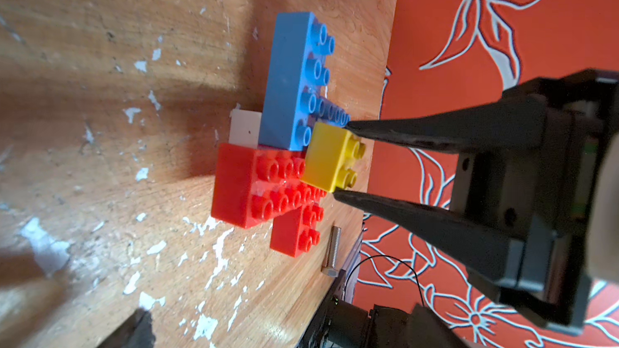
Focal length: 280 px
The distance between the lens and the yellow brick at pixel <337, 147> is 15 centimeters.
Straight-line distance, the blue brick at pixel <303, 45> to the yellow brick at pixel <337, 147>: 5 centimeters.
